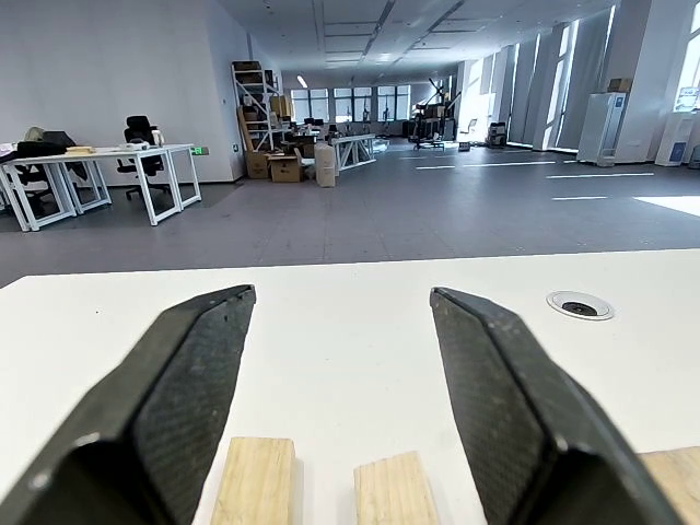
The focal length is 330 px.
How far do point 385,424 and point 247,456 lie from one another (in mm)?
89

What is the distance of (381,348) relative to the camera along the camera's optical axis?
0.959ft

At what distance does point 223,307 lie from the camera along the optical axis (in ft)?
0.26

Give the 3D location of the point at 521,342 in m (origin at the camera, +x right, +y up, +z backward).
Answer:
(0.033, -0.012, -0.064)

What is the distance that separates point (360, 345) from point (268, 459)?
0.449 ft

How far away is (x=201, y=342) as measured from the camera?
2.72 inches

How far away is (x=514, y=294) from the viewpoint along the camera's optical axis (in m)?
0.37

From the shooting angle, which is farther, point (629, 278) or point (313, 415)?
point (629, 278)

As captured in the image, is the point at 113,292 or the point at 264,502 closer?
the point at 264,502

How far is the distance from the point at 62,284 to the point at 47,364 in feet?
0.62

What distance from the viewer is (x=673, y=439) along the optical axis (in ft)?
0.66

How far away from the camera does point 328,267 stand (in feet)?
1.48

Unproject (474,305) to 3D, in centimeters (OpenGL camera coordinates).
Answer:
(2.9, -0.6, -7.7)

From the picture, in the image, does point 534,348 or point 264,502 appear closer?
point 534,348

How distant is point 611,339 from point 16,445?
46.0cm

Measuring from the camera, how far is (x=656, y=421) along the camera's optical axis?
21.3 cm

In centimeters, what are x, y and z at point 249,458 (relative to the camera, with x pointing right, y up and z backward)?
(-5.3, -9.5, -17.6)

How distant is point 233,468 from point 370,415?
9.3cm

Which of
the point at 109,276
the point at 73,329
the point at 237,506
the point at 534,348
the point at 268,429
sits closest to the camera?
the point at 534,348

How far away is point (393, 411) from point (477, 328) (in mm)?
179

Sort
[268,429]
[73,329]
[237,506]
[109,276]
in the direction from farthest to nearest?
[109,276]
[73,329]
[268,429]
[237,506]

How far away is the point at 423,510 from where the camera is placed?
0.15m

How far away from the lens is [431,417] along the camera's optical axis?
8.80 inches
